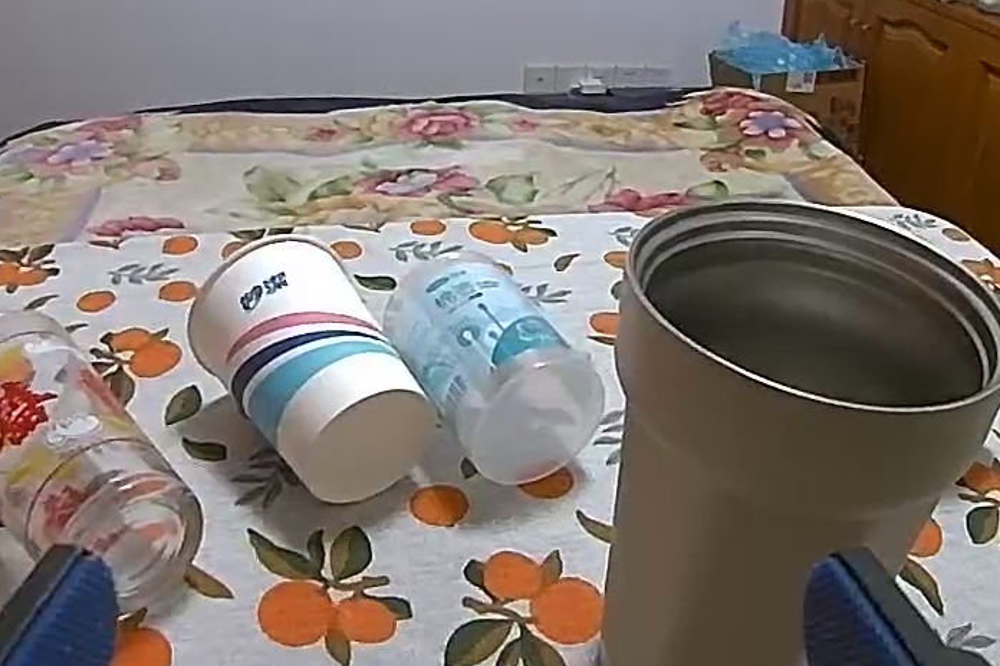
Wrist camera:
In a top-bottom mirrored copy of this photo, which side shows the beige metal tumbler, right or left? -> right
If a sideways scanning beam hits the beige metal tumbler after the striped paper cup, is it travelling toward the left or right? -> right
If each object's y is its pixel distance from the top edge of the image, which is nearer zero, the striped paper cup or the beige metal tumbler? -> the striped paper cup
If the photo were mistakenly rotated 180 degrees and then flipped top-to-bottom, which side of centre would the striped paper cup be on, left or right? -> right
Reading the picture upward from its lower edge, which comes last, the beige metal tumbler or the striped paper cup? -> the striped paper cup
